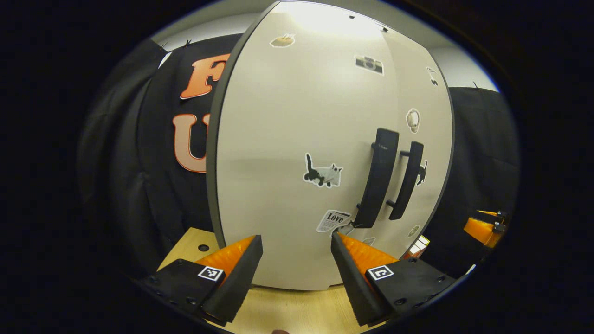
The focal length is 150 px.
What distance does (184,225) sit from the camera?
69.3cm

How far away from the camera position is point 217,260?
8.2cm

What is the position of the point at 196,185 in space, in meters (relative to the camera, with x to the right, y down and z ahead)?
(-0.508, 0.079, 0.624)

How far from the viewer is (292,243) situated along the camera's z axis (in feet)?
0.831

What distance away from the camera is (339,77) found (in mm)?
173

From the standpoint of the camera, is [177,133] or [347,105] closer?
[347,105]

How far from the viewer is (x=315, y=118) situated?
190 millimetres

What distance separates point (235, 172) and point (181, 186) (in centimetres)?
67.1

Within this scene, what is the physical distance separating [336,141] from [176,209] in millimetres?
952

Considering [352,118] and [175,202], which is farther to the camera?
[175,202]

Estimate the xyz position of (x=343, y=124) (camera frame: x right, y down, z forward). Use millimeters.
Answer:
(67, -76, 196)

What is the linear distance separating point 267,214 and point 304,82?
0.234 meters

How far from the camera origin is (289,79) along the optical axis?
0.171 meters

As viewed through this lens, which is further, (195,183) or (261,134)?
(195,183)

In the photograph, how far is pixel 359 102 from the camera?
18.7cm

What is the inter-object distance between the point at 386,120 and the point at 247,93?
220mm

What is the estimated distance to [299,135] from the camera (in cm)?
19.6

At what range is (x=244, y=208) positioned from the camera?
0.221m

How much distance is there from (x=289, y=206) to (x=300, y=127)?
0.136m

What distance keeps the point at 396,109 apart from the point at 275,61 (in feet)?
0.708

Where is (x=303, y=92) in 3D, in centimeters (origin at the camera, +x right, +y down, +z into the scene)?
(0.9, -12.4, 17.8)

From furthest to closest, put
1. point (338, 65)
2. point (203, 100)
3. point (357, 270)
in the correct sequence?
point (203, 100) → point (338, 65) → point (357, 270)

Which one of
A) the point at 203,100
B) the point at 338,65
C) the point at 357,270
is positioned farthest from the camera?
the point at 203,100
